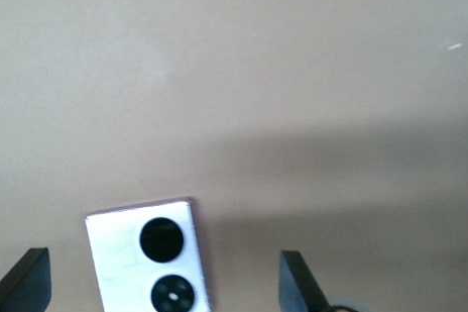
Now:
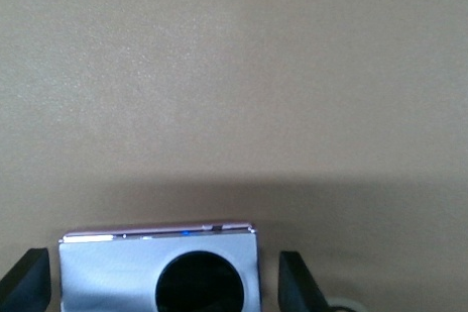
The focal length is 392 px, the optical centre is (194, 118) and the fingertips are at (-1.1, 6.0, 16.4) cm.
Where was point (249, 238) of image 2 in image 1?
[183, 205]
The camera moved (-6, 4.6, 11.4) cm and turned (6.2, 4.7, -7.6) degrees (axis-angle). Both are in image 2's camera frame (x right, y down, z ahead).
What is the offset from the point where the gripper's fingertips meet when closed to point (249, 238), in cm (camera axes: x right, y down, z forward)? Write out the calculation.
In image 1: (183, 205)
Lens distortion: small
Corrected for the turn = (183, 205) rotated by (-6.2, -4.7, 7.6) degrees = (135, 247)
Disparity in x = 135 − 249 = -114 px
Pixels from centre = 135 − 194 = -59 px
Depth = (focal length × move right − pixels from centre × move ahead) ÷ disparity = (392 × (-6) − (-59) × 11.4) ÷ (-114) = (-2352 − (-672.6)) ÷ (-114) = -1679.4 ÷ (-114) = 14.7 cm
Right of the camera = (x − centre x) × depth ÷ focal length = (249 − 194) × 14.7 ÷ 392 = 2.1 cm
Down from the camera = (y − centre y) × depth ÷ focal length = (238 − 118) × 14.7 ÷ 392 = 4.5 cm
From the fingertips = (right, down, depth) − fingertips = (2.1, 4.5, 14.7) − (-1.1, 6.0, 16.4) = (3.2, -1.5, -1.7) cm
Would the fingertips close on that exact spot? maybe
